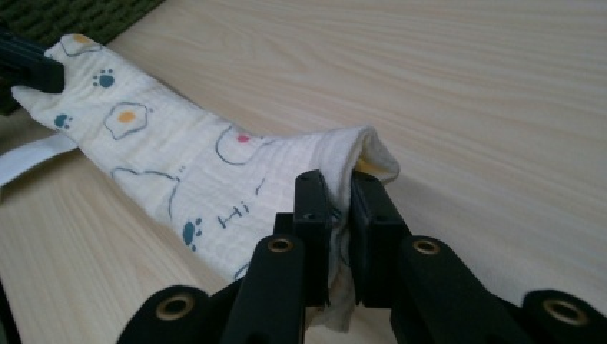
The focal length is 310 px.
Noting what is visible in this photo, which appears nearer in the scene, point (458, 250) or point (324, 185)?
point (324, 185)

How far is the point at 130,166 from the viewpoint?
18.8 centimetres

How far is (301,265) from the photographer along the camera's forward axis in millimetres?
63

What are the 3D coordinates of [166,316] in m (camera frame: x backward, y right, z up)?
(-0.053, -0.023, -0.025)

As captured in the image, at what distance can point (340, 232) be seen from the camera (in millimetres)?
90

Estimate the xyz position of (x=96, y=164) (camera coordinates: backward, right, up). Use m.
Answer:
(-0.203, -0.136, 0.005)

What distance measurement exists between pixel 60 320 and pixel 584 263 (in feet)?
0.821

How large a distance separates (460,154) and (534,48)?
0.292 feet

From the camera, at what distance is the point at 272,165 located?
14.6 cm

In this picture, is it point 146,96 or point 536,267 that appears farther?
point 146,96

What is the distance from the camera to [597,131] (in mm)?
144

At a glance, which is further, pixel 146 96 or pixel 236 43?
pixel 236 43

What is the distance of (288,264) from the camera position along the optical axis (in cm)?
6.3

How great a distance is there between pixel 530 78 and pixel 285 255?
181mm

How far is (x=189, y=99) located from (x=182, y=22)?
142 millimetres

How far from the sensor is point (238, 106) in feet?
0.754

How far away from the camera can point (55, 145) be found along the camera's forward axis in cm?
24.4

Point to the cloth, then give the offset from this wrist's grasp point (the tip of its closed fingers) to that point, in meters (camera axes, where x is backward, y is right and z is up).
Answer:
(178, 159), offset (-0.068, -0.081, 0.013)
